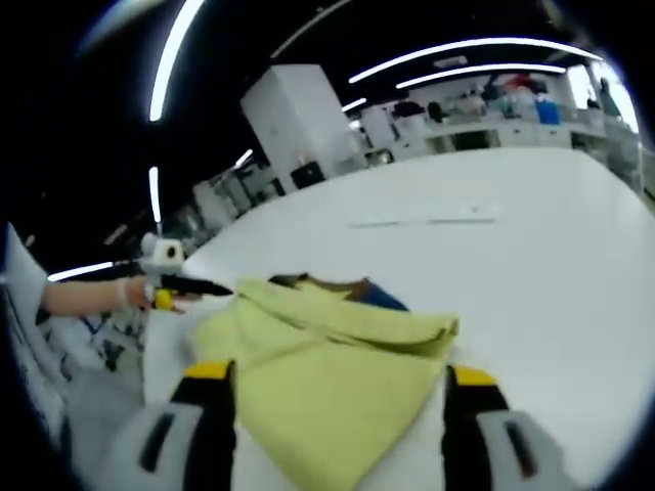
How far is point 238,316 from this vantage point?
32.1 cm

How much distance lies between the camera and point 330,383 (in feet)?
0.537

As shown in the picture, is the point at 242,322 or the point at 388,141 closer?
the point at 242,322

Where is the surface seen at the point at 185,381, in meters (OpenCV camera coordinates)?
(-0.071, 0.054, 0.071)

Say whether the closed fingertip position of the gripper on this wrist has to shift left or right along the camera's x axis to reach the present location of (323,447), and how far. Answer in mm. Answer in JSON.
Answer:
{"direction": "left", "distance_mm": 21}

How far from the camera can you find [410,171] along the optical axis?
66.5 centimetres

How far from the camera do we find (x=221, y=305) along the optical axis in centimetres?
39.7

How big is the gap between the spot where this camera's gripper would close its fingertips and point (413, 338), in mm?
54

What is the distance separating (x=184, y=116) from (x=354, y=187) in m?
4.077

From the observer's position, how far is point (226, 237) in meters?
1.142

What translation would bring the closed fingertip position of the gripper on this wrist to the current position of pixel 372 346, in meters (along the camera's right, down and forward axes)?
(0.019, 0.016, 0.048)

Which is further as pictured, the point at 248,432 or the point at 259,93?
the point at 259,93

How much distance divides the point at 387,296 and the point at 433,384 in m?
0.109

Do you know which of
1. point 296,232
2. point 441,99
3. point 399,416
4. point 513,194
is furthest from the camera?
point 441,99

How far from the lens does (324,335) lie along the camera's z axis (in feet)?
0.698

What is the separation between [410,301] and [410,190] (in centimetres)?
37.7

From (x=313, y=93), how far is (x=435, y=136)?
71.15 inches

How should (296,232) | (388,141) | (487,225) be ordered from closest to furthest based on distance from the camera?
(487,225) < (296,232) < (388,141)

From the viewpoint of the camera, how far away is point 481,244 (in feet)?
0.748

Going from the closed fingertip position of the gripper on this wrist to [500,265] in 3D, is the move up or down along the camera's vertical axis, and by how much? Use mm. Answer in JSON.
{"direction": "up", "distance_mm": 55}

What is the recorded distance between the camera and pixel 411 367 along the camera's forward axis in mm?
143

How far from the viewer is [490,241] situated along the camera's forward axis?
22.4 cm

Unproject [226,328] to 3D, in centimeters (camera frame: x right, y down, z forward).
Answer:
(-17.9, 10.4, 30.5)

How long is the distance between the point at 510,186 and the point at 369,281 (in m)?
0.363

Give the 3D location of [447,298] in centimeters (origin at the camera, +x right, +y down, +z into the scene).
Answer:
(11.0, 3.3, 19.2)

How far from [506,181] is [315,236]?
458mm
